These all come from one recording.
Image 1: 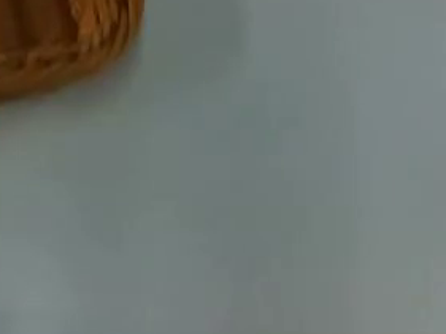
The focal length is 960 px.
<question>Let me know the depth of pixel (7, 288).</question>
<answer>398 mm</answer>
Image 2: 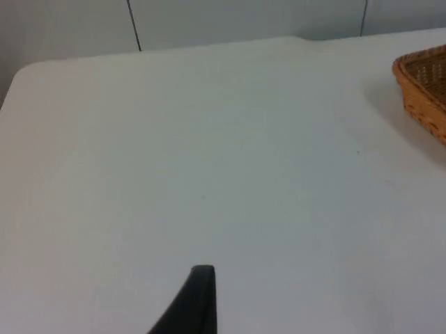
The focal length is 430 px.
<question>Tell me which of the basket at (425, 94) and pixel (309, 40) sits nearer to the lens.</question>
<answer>the basket at (425, 94)</answer>
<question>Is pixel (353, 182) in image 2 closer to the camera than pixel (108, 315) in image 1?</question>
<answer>no</answer>
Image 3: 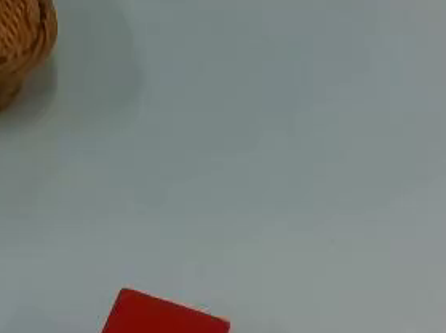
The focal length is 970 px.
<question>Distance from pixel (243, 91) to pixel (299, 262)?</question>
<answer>123 mm</answer>
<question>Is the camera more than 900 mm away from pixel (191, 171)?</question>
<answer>no</answer>
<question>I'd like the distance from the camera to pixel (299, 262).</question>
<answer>487 mm</answer>
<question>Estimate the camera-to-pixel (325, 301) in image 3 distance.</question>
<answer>472 mm</answer>
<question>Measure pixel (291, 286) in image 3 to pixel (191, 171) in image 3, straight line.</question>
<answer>87 mm</answer>
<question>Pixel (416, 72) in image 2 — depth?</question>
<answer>596 mm</answer>
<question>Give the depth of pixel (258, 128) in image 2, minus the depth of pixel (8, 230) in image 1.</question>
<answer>187 mm</answer>
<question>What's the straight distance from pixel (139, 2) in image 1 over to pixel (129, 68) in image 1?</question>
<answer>59 mm</answer>
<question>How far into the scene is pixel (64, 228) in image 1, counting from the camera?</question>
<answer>411 mm</answer>
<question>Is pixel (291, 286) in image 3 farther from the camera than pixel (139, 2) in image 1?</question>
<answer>yes</answer>
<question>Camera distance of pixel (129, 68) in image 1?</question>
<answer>450 mm</answer>
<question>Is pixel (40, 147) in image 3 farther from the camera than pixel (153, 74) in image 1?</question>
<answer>yes</answer>
